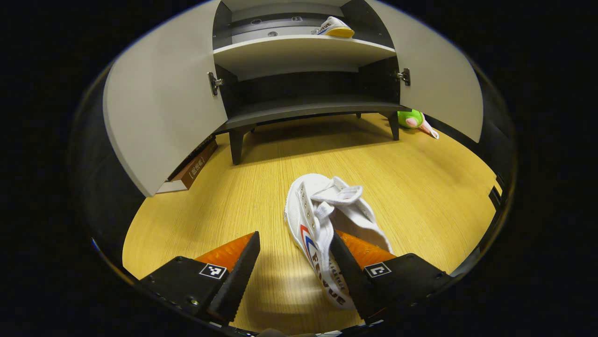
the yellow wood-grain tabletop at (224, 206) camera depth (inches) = 9.7
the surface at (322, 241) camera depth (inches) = 4.7
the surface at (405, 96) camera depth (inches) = 9.8
